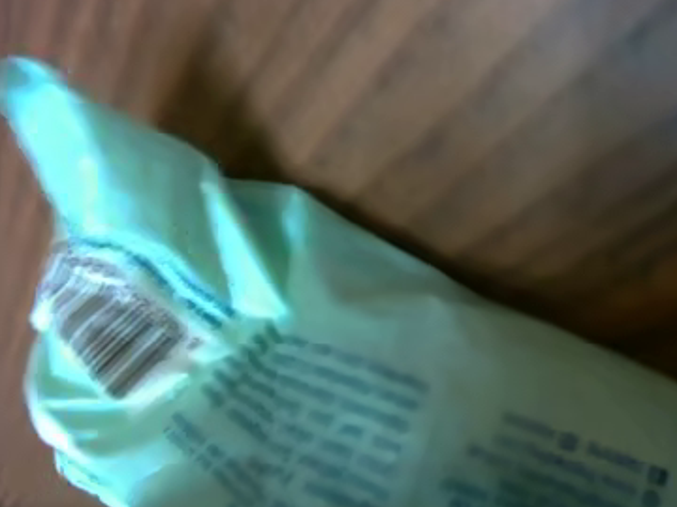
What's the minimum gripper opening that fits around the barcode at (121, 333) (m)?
I'd put it at 0.012 meters.
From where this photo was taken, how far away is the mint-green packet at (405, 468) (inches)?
Approximately 3.0 inches.
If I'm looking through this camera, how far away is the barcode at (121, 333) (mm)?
The depth is 87 millimeters.
